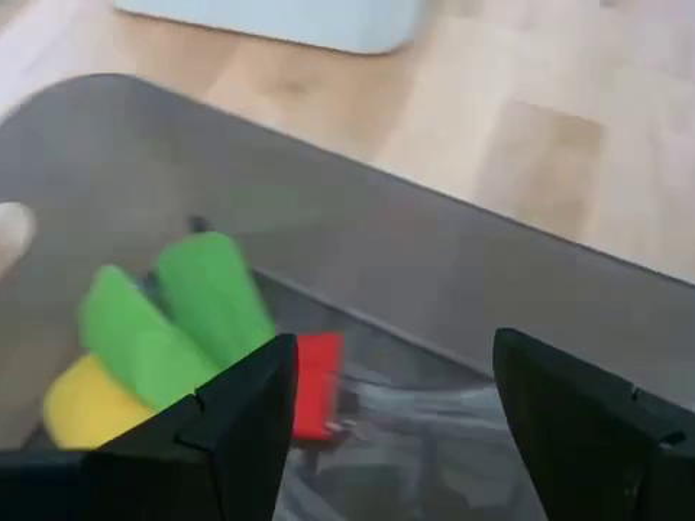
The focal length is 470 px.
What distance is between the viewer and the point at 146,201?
0.20 meters

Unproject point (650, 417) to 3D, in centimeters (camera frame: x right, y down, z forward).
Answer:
(4.2, 2.2, 6.4)

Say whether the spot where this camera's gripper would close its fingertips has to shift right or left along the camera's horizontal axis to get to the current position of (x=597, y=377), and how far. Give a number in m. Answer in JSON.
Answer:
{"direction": "right", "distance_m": 0.032}

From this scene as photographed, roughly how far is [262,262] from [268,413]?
4.44 inches

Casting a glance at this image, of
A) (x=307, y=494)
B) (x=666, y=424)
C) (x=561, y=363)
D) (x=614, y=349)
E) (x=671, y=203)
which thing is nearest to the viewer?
(x=666, y=424)

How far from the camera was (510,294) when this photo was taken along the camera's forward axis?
181mm

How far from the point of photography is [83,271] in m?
0.19

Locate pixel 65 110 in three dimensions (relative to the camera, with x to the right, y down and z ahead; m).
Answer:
(-0.139, -0.074, 0.229)

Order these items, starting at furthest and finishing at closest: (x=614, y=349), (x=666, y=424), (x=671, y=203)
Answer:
(x=671, y=203) > (x=614, y=349) > (x=666, y=424)

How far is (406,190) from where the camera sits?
8.05 inches

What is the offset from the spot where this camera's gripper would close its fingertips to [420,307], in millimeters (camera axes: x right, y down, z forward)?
(18, -2, 70)

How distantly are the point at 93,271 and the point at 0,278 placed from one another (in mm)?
37

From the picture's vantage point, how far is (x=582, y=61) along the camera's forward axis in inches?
9.50

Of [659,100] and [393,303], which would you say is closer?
[393,303]

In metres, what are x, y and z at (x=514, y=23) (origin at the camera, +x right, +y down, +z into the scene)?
(0.091, -0.129, 0.256)

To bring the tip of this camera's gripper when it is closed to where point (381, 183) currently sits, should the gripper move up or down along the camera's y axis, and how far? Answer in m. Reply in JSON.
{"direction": "up", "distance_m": 0.054}

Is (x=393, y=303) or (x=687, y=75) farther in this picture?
(x=687, y=75)

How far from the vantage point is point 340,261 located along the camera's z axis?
189 mm

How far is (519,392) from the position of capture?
9.3 cm

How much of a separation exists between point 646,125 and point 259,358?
0.22 m

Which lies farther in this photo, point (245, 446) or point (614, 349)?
point (614, 349)

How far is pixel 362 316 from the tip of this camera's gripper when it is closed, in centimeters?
6.8

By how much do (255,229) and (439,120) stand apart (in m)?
0.10

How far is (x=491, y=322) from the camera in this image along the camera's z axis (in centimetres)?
17.6

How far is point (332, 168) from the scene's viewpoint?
0.691ft

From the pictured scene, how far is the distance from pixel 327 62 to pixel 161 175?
0.10m

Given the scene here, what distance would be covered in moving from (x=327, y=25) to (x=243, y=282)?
0.459 feet
